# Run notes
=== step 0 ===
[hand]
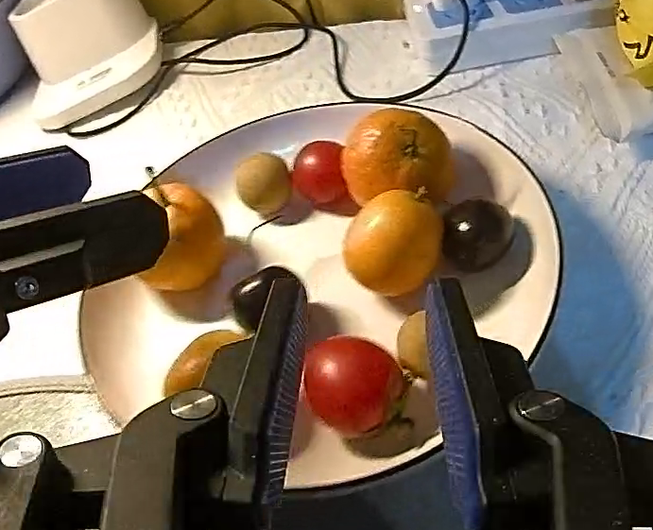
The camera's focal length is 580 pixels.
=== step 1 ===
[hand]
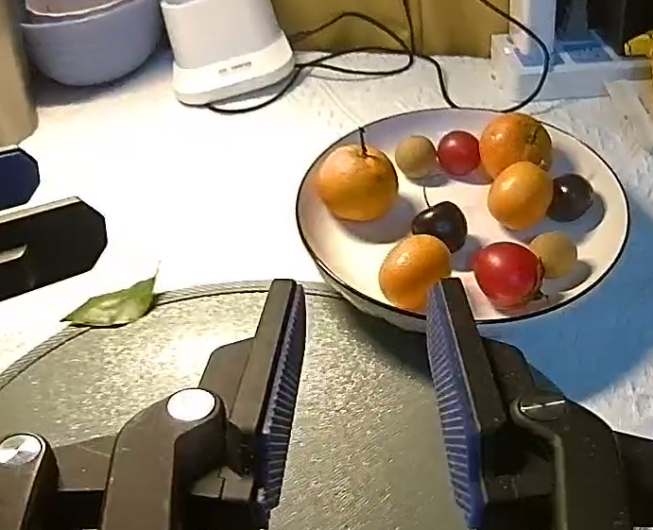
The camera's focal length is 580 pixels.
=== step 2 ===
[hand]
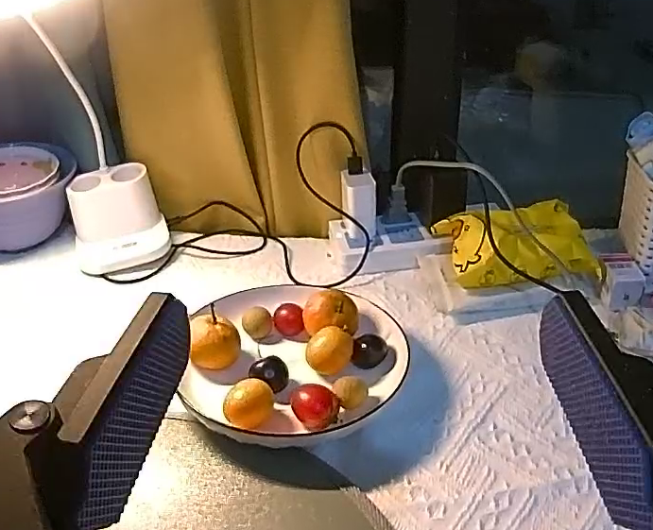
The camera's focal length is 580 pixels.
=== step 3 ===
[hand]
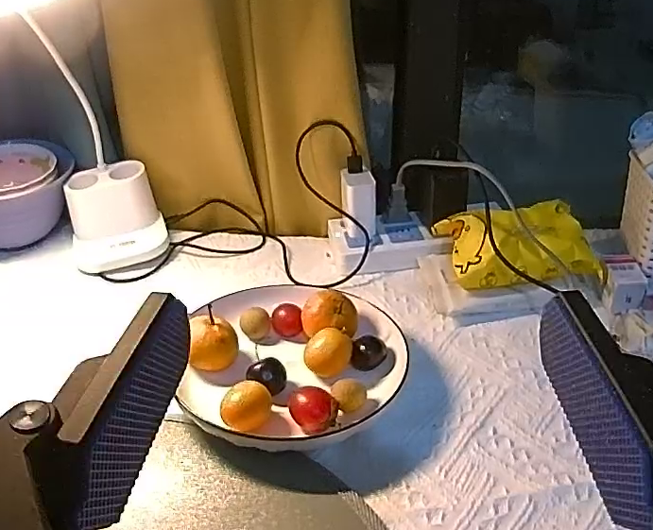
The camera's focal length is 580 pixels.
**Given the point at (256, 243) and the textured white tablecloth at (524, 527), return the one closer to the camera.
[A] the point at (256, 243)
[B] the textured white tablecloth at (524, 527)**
B

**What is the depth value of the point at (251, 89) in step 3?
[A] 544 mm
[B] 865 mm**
A

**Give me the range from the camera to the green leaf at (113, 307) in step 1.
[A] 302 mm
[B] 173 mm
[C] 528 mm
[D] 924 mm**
A

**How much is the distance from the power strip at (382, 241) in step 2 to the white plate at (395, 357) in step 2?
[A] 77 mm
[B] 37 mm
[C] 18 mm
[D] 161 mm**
D

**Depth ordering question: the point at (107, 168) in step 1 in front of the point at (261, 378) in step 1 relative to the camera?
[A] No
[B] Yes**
A

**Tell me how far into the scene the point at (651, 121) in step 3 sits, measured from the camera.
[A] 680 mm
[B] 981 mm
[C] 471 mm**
C

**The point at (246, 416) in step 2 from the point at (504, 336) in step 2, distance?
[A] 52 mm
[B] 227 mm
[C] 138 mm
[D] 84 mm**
B

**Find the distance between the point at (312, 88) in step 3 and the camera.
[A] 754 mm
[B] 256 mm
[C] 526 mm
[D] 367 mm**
C

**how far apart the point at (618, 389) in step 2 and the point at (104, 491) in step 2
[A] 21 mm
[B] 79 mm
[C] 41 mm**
B

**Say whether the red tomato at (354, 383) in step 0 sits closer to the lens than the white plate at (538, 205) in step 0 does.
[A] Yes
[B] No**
A

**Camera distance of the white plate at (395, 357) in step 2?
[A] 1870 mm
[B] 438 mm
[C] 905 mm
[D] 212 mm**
B

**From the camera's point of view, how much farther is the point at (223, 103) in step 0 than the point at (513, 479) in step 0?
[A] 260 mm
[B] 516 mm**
A

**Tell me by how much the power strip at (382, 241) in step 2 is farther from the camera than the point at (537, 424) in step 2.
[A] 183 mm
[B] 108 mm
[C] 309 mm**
A

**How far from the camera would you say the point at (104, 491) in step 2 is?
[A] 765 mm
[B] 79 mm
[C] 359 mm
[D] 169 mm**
B

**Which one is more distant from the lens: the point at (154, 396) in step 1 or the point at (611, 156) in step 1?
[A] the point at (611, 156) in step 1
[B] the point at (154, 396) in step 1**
A

